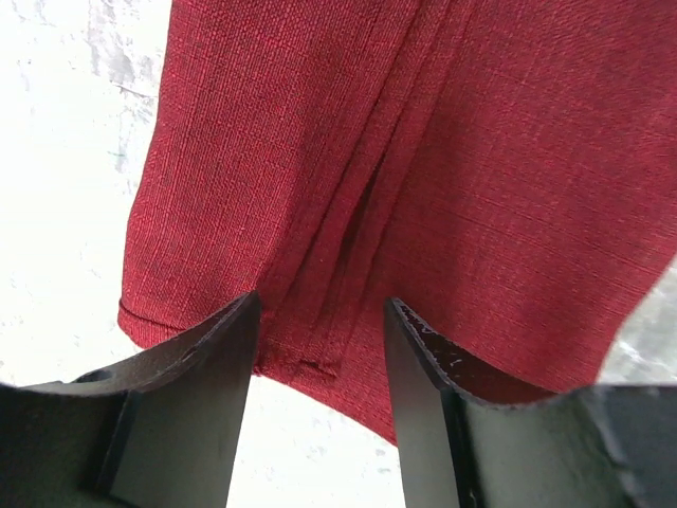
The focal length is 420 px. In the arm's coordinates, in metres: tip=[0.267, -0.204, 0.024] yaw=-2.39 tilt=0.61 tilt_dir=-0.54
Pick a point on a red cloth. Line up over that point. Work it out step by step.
Red cloth: at (463, 159)
Going straight down, the gripper lands at: (324, 300)
Error right in the picture ≈ 0.046 m
Error up in the picture ≈ 0.053 m
Picture right, in the arm's axes = (cos(yaw), sin(yaw)) = (cos(-2.39), sin(-2.39)) = (-0.731, -0.683)
Picture up, in the arm's axes = (-sin(yaw), cos(yaw)) = (0.683, -0.731)
Move = error right × picture right + error up × picture up = 0.046 × (-0.731, -0.683) + 0.053 × (0.683, -0.731) = (0.003, -0.070) m
Goal = tip + move = (0.267, -0.204) + (0.003, -0.070) = (0.270, -0.274) m
Length of the move = √(0.003² + (-0.070)²) = 0.070 m
Lined up already (within 0.02 m)? 0.070 ≥ 0.02, so no
